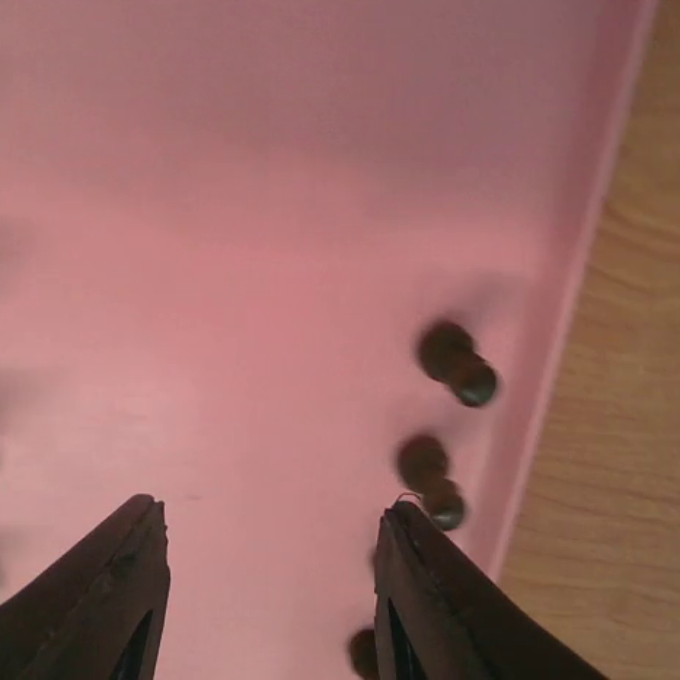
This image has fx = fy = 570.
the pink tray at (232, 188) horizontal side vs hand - Left.
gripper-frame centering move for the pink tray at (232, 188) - Left: 1.1 cm and up: 4.3 cm.
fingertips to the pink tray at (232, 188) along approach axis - 6.8 cm.
